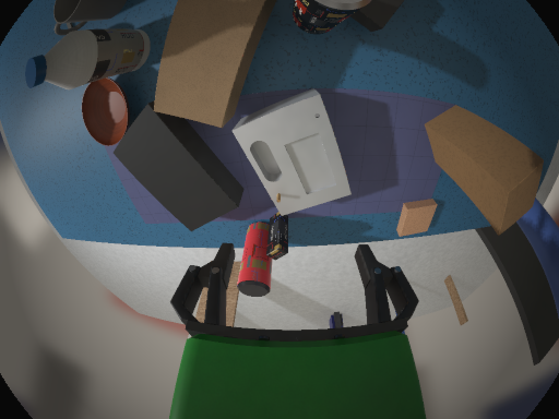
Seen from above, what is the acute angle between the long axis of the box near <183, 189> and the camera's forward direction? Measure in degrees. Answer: Roughly 34°
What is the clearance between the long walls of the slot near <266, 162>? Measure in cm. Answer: Roughly 2 cm
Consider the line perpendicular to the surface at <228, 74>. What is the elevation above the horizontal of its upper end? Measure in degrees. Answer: Roughly 89°
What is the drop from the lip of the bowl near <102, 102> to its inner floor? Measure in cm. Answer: Roughly 3 cm
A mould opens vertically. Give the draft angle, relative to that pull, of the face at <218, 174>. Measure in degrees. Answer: Roughly 0°
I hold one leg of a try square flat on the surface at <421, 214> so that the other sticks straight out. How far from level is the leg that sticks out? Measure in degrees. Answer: Roughly 90°
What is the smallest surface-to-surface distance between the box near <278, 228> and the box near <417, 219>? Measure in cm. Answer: Roughly 23 cm
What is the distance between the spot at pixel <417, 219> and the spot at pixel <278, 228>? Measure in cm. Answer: Roughly 28 cm
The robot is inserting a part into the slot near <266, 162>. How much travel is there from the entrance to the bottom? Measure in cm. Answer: Roughly 2 cm
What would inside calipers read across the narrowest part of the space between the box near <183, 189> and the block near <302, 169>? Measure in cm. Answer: Roughly 5 cm
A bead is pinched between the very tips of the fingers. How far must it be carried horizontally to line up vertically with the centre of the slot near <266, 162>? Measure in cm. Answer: Roughly 3 cm
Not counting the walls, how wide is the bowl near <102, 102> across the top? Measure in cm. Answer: Roughly 12 cm
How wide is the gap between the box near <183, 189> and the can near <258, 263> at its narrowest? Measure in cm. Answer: Roughly 7 cm
